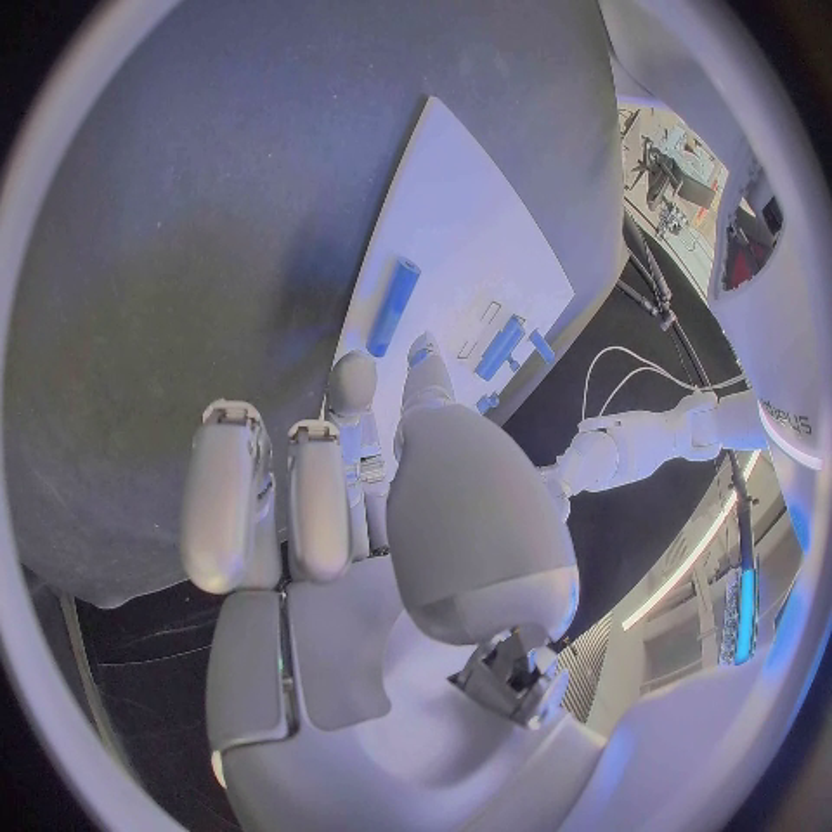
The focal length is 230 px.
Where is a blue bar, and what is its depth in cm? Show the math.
Position in the image: (512, 333)
Opposite edges: (481, 377), (519, 323)
Apparent span = sqrt((519 - 481)**2 + (377 - 323)**2) = 66 px
True span ~ 6.0 cm
Distance = focal length * true span / apparent span = 230 * 6.0 / 66 = 20.9 cm
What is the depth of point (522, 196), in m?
0.130
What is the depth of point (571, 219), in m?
0.177
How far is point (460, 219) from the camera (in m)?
0.120
